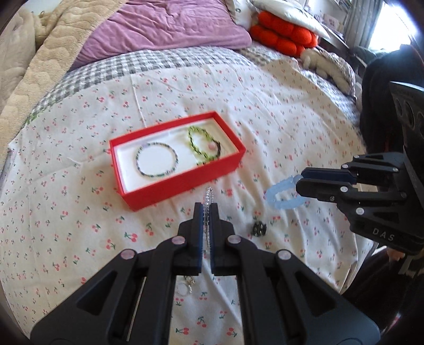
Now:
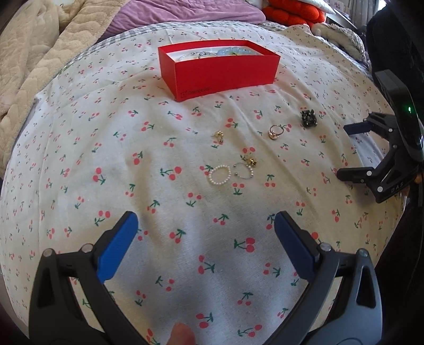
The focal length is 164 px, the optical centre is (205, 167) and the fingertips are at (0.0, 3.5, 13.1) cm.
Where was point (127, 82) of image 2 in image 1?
[86, 174]
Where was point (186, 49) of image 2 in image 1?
[142, 137]
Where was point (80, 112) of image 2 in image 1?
[51, 202]
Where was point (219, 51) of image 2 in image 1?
[178, 136]
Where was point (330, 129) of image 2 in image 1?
[278, 237]
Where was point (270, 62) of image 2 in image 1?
[232, 160]
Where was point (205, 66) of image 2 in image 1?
[156, 188]
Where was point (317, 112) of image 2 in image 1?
[270, 218]
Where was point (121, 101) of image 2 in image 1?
[84, 209]
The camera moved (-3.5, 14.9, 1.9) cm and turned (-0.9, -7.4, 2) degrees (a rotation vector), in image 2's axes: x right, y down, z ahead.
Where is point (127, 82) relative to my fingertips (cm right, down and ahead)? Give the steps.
Same point in image 1: (86, 174)
Lens distortion: too large to triangulate
Depth ≈ 21.6 cm
Right of the camera ≈ -12.6 cm
Down from the camera ≈ -13.6 cm
From the fingertips = (right, down, depth) - fingertips = (-12.6, -13.6, 21.6) - (0.0, 3.5, 13.1) = (-12.6, -17.1, 8.5) cm
If I closed now, would that point be between the fingertips? no
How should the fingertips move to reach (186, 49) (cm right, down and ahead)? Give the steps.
Same point in image 1: (142, 137)
Lens distortion: too large to triangulate
Depth ≈ 21.8 cm
Right of the camera ≈ -3.1 cm
Down from the camera ≈ -19.5 cm
From the fingertips = (right, down, depth) - fingertips = (-3.1, -19.5, 21.8) - (0.0, 3.5, 13.1) = (-3.1, -23.0, 8.7) cm
If I closed now, would that point be between the fingertips? no
